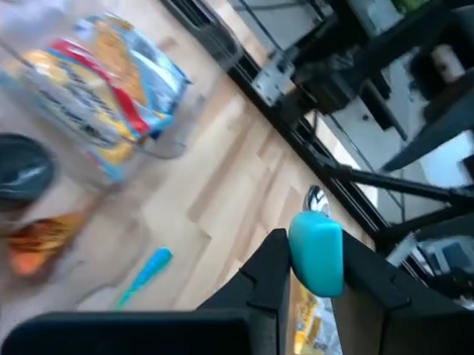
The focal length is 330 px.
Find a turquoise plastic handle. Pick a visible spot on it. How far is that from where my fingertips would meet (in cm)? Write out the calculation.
Where the fingertips would meet: at (309, 241), depth ≈ 11.0 cm
Turquoise plastic handle: at (315, 235), depth ≈ 7.9 cm
Ahead = object depth − fingertip depth = 7.9 − 11.0 = -3.1 cm
Right of the fingertips ≈ -0.1 cm
Down from the fingertips ≈ -0.7 cm
Straight-line distance = √(ahead² + right² + down²) = √((-3.1)² + (-0.1)² + (-0.7)²) = 3.2 cm
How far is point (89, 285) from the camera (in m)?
0.288
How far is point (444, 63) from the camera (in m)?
0.219
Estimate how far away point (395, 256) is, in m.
0.686
